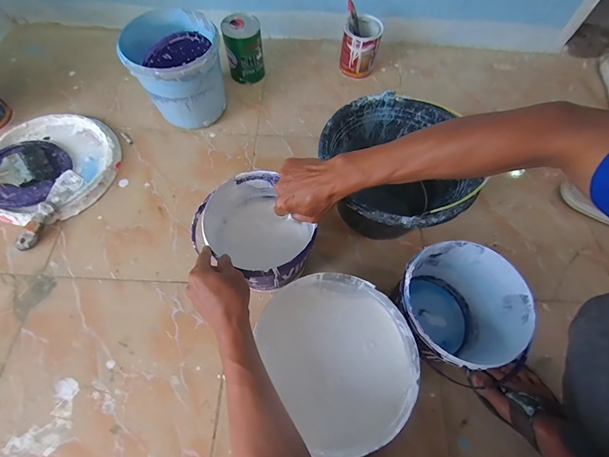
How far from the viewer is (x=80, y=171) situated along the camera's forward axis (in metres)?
0.742

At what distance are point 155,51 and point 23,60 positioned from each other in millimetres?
521

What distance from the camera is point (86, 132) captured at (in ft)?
2.583

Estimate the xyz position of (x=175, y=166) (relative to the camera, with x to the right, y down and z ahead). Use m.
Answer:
(-0.317, -0.152, 0.757)

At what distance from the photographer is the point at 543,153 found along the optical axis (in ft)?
0.999

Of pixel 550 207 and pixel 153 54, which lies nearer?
pixel 153 54

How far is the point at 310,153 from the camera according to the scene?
2.660ft

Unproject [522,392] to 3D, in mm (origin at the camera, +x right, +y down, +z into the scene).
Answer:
(372, 279, 526)

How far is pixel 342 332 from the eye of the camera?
20.59 inches

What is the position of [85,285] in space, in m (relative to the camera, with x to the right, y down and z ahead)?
(-0.450, 0.117, 0.631)

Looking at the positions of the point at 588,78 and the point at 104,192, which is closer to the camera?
the point at 104,192

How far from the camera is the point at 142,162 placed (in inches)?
30.04

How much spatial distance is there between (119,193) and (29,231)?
7.27 inches

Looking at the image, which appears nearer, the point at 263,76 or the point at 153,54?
the point at 153,54

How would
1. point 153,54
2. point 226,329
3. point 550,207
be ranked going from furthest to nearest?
point 550,207, point 153,54, point 226,329

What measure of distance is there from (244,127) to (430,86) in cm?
61.6

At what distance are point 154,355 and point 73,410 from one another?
153 millimetres

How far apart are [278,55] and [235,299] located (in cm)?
82.8

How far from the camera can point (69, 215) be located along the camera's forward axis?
0.688m

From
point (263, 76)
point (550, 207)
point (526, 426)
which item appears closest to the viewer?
point (526, 426)

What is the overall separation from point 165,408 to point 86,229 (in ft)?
1.383

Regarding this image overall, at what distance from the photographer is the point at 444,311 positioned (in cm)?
62.3

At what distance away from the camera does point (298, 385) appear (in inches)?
18.62
